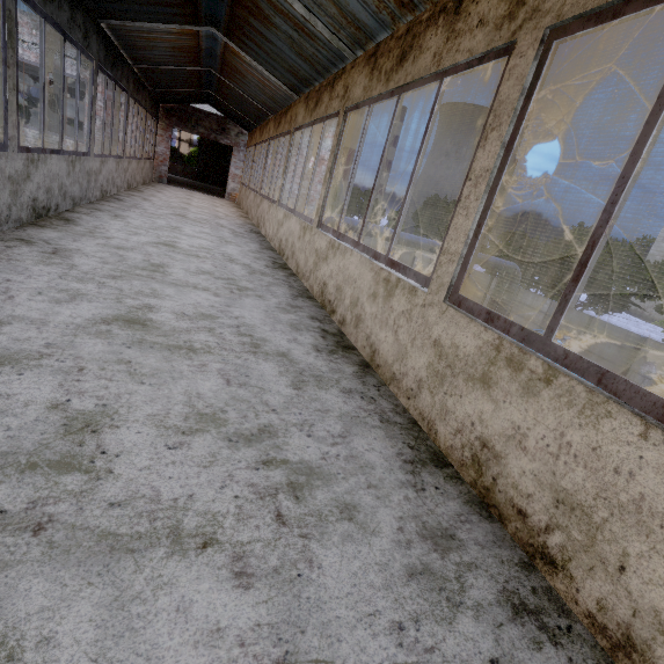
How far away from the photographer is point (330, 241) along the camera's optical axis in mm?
4574

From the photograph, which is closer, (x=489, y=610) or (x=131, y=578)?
(x=131, y=578)

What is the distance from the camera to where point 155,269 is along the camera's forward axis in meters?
4.20

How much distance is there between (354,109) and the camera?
177 inches

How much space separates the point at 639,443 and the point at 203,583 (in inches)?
61.6

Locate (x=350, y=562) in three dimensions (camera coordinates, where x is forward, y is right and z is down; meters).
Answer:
(1.39, 0.07, 0.87)

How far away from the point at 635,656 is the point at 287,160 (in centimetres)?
820

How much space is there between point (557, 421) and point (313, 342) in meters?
2.14

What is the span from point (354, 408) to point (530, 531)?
3.83ft

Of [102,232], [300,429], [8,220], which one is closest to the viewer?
[300,429]

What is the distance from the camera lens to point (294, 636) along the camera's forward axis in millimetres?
1117

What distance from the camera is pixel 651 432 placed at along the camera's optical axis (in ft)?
4.18

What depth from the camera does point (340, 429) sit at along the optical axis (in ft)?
7.20

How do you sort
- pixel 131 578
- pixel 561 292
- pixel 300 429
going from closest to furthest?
1. pixel 131 578
2. pixel 300 429
3. pixel 561 292

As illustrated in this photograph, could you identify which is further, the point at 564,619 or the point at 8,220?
the point at 8,220

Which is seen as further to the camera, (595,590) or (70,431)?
(70,431)

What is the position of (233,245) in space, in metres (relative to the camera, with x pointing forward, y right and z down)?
(6.84, -1.80, -1.59)

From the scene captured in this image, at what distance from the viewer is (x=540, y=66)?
1.96 meters

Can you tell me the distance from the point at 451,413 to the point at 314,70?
578cm

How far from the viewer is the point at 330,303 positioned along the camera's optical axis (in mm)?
4305

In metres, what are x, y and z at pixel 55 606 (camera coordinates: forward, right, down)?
(1.04, -0.76, 0.76)

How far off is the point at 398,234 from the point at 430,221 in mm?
37036

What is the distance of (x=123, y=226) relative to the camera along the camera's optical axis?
5.84 m
